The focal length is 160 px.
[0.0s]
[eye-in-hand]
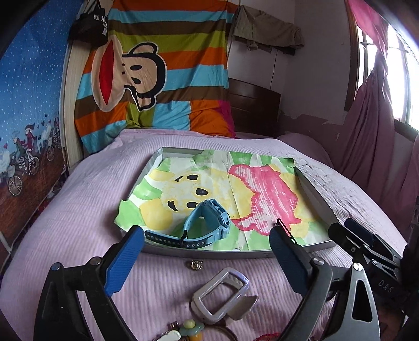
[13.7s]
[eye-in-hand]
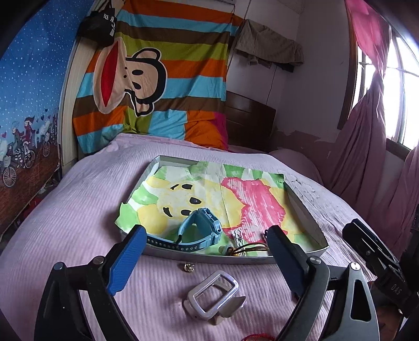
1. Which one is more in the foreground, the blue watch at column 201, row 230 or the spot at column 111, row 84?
blue watch at column 201, row 230
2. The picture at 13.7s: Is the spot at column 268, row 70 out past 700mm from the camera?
yes
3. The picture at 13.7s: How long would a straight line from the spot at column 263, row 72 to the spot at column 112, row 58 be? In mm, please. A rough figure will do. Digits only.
1473
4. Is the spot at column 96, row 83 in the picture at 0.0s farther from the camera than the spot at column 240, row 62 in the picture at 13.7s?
no
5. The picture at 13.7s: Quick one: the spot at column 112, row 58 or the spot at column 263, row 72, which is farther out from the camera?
spot at column 263, row 72
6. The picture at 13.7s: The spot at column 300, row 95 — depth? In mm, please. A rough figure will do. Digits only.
1251
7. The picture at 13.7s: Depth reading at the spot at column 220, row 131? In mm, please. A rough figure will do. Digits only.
1331
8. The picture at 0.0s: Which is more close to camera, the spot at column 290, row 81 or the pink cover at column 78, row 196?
pink cover at column 78, row 196
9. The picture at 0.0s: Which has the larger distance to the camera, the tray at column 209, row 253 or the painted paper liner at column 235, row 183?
painted paper liner
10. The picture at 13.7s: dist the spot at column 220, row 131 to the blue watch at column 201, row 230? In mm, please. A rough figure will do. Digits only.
1221
